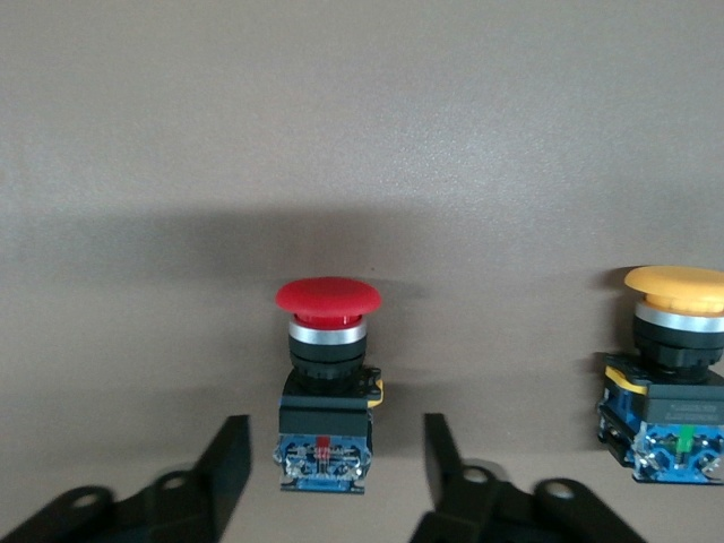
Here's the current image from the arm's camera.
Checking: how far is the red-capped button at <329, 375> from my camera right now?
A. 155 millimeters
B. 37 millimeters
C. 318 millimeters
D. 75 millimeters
A
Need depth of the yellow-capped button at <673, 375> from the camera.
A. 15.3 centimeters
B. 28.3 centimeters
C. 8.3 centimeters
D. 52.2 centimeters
A
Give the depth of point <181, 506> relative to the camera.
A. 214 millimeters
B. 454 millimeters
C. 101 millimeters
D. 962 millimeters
C
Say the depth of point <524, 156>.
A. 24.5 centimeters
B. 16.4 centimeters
B
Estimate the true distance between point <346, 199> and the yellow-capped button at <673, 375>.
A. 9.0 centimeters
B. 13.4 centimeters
B
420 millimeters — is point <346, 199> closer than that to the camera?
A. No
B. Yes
B
